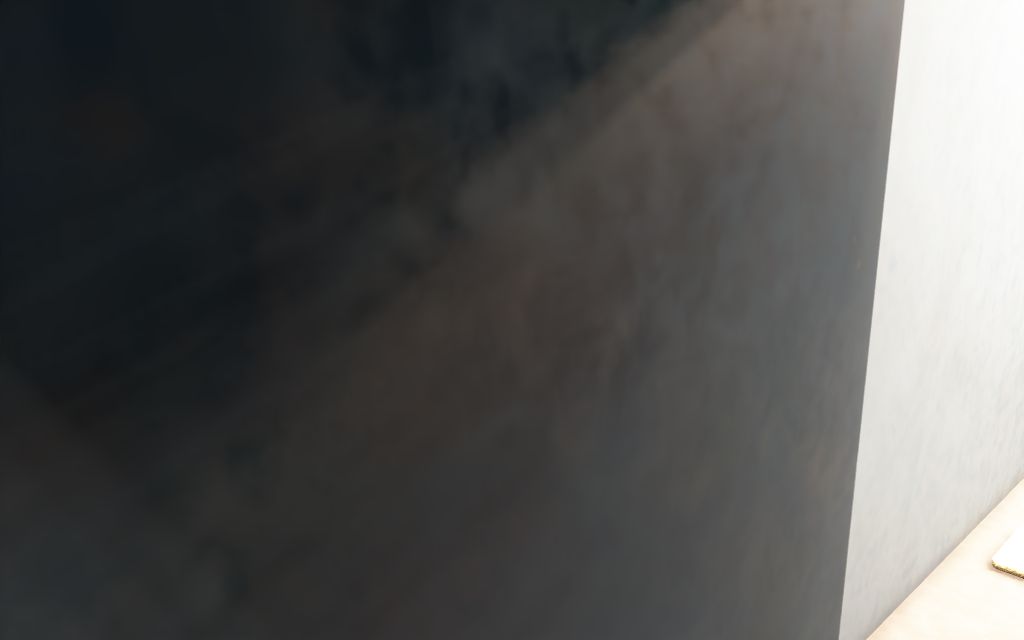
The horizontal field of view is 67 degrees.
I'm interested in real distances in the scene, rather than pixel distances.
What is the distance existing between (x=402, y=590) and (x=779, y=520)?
14.93 inches

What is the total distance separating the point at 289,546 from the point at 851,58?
0.52 meters

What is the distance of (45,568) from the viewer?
0.839ft

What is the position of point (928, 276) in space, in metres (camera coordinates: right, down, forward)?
(0.744, -0.078, 1.374)

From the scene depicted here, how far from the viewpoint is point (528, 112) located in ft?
1.20

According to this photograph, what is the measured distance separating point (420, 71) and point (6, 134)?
154mm

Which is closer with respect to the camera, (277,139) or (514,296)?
(277,139)

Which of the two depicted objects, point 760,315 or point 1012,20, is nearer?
point 760,315

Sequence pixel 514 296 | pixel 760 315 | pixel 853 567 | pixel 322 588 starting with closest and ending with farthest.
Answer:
pixel 322 588 < pixel 514 296 < pixel 760 315 < pixel 853 567

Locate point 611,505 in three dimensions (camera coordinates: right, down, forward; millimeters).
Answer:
(60, 112, 466)

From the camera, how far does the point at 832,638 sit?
753 mm

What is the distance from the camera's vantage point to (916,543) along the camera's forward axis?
1.59m

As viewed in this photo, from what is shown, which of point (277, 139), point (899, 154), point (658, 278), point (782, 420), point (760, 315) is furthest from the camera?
point (899, 154)

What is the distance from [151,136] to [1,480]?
120mm

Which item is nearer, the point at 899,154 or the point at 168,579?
the point at 168,579

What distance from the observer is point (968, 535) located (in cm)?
184.8

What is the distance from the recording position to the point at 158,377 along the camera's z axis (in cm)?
27.0

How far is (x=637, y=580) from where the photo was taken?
0.50 metres

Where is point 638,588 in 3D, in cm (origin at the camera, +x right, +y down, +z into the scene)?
(8.3, 17.5, 50.2)

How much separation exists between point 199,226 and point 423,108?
10.7cm

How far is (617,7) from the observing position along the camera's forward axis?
396 millimetres

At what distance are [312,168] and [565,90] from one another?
14.4cm

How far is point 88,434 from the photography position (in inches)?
10.14
